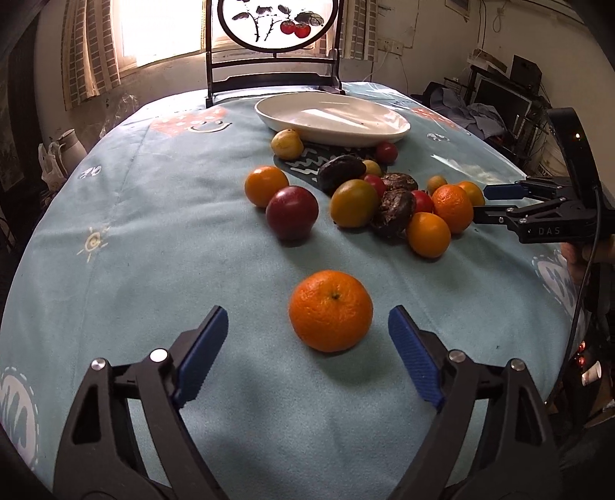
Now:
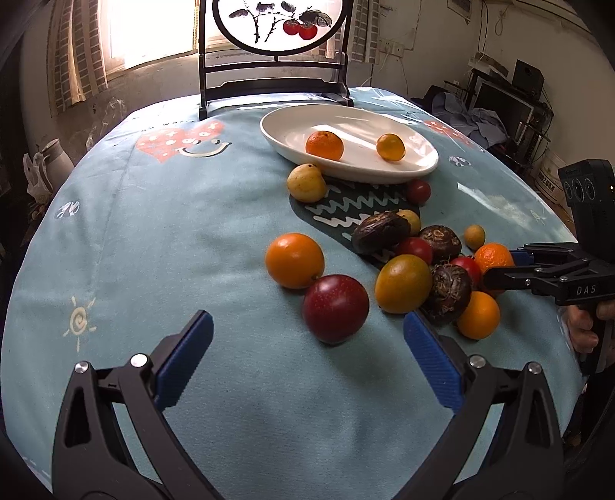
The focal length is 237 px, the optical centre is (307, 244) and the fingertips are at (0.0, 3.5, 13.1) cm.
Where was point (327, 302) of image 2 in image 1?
[282, 203]
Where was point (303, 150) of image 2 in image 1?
[286, 120]
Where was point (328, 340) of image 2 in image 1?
[283, 234]
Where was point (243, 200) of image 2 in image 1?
[236, 158]
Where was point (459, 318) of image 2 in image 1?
[406, 232]
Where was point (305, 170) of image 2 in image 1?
[284, 133]
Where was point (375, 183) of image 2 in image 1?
[347, 146]
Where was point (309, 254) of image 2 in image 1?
[277, 178]
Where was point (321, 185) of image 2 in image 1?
[297, 143]
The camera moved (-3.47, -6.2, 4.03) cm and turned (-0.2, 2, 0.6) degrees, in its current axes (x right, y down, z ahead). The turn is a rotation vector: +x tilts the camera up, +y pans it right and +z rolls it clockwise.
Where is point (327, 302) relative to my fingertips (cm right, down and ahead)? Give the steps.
In image 1: (282, 203)
Lens distortion: small
Corrected for the turn = (282, 203) rotated by (0.2, -2, -0.6) degrees = (273, 202)
Shift in y = 202 - 302 = -100 px
Pixels from centre = 202 - 244 = -42 px
Depth = (focal length * move down - pixels from centre * move ahead) / shift = (237 * (-6.2) - (-42) * 4.03) / (-100) = (-1469.4 - (-169.26)) / (-100) = -1300.14 / (-100) = 13.0 cm
Right of the camera = (x - centre x) * depth / focal length = (327 - 307) * 13.0 / 237 = 1.1 cm
Down from the camera = (y - centre y) * depth / focal length = (302 - 244) * 13.0 / 237 = 3.2 cm
Offset = (right, down, depth) - fingertips = (1.1, 3.2, 13.0) - (0.0, 3.5, 13.1) = (1.1, -0.3, -0.1) cm
Would the fingertips close on that exact spot? yes
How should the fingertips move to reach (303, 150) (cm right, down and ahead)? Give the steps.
In image 1: (286, 120)
Lens distortion: too large to triangulate
Estimated depth ~ 29.9 cm
Right of the camera ~ -0.5 cm
Down from the camera ~ -12.5 cm
Offset = (right, down, depth) - fingertips = (-0.5, -12.5, 29.9) - (0.0, 3.5, 13.1) = (-0.5, -16.0, 16.8) cm
Would the fingertips close on that exact spot? no
